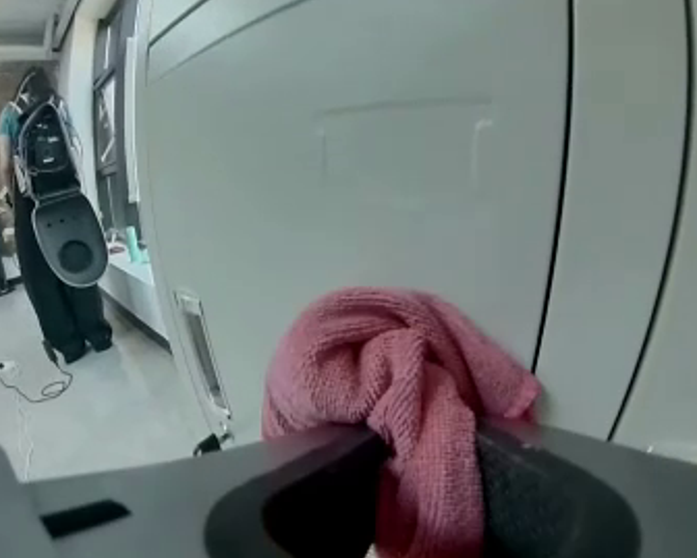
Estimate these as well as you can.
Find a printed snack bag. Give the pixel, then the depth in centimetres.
Can't see any printed snack bag
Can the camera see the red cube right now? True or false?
False
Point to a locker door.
(382, 135)
